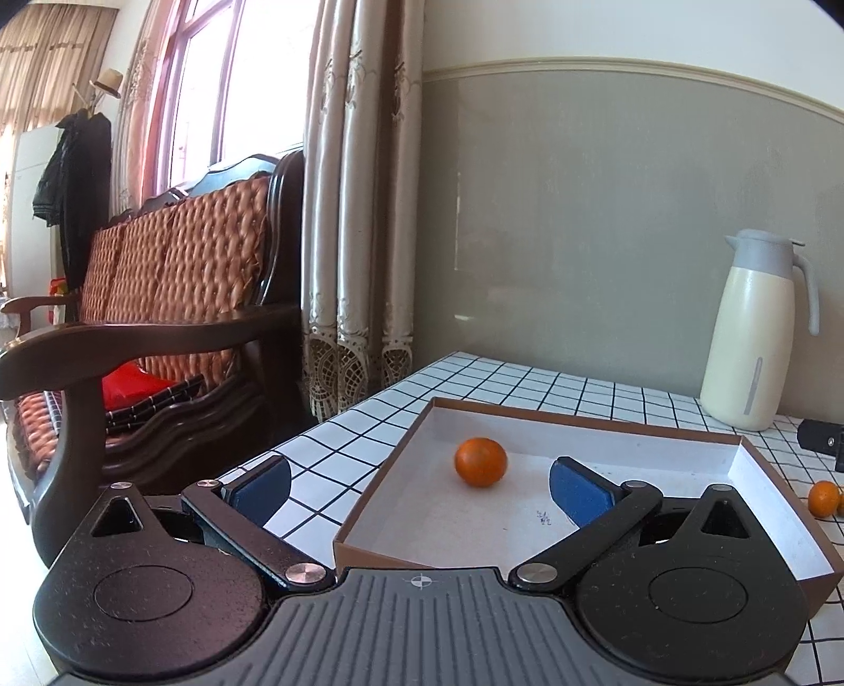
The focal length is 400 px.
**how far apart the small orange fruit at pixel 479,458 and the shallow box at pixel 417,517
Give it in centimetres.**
That's roughly 6.5 centimetres.

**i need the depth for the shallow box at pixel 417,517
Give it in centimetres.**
Estimated at 26.9 centimetres.

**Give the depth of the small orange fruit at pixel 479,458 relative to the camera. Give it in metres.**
It's about 0.293 metres away.

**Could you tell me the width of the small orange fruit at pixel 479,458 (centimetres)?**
My estimate is 4.2 centimetres.

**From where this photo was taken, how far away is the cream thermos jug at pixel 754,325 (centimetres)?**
That's 37.4 centimetres.

